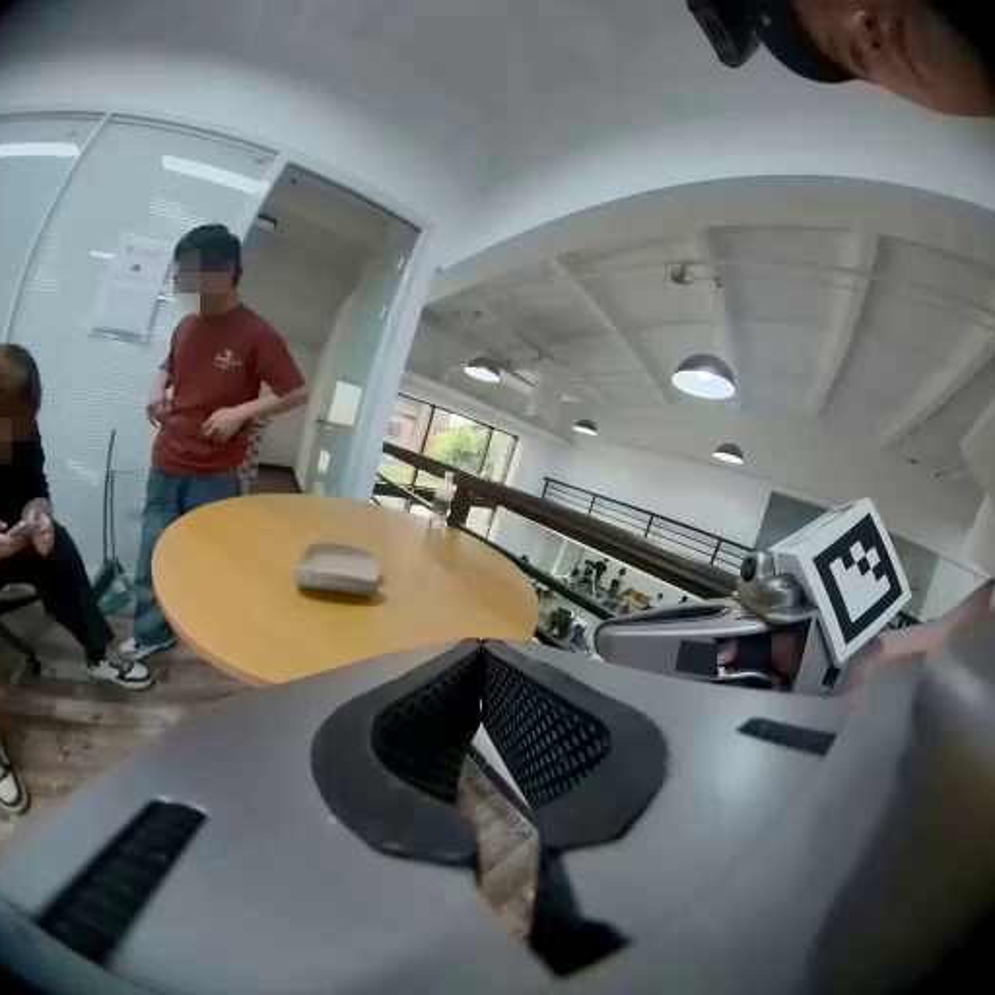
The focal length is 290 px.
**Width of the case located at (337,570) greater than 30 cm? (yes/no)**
No

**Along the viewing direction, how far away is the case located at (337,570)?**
Approx. 51.9 cm

